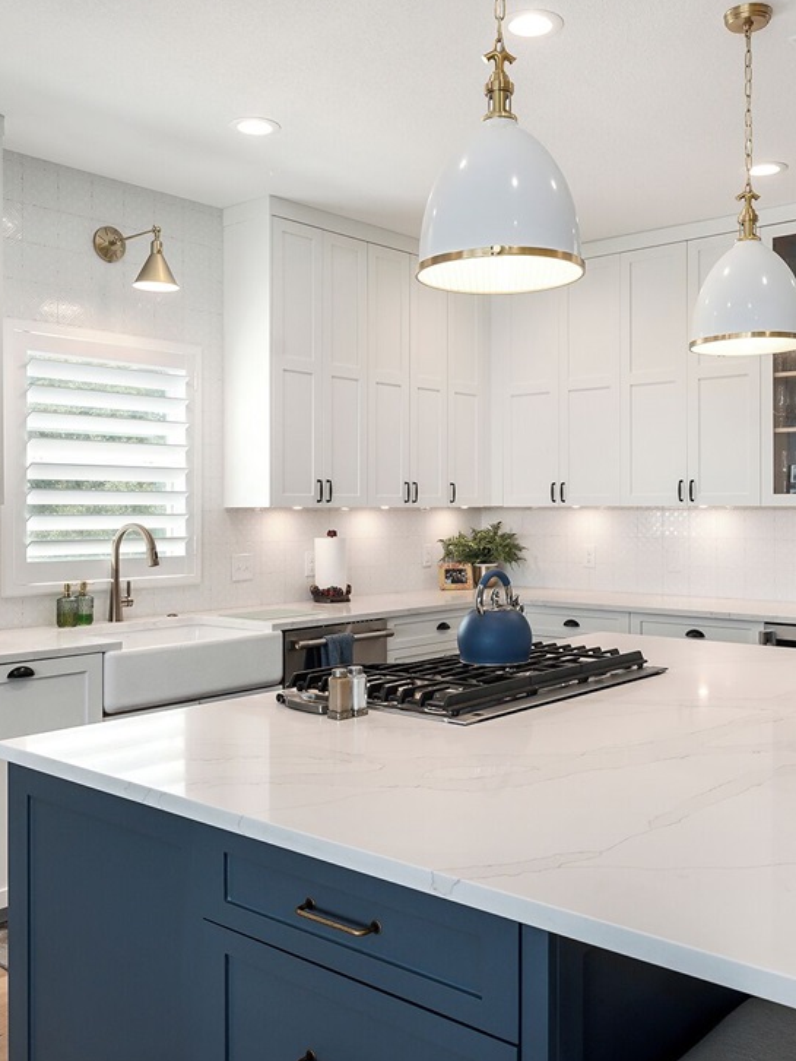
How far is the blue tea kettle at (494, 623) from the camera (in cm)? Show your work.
Edges: (494, 568), (494, 666)
Physical size ≈ 23.9 cm
Size in the image = 666 − 568 = 98 px
Focal length ≈ 1020 px
Depth = focal length × physical size / size in the image = 1020 × 23.9 / 98 = 248.8 cm
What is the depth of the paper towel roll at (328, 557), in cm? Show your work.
Edges: (327, 535), (331, 587)
Physical size ≈ 25.0 cm
Size in the image = √((331 − 327)² + (587 − 535)²) = 52 px
Depth = focal length × physical size / size in the image = 1020 × 25.0 / 52 = 490.4 cm
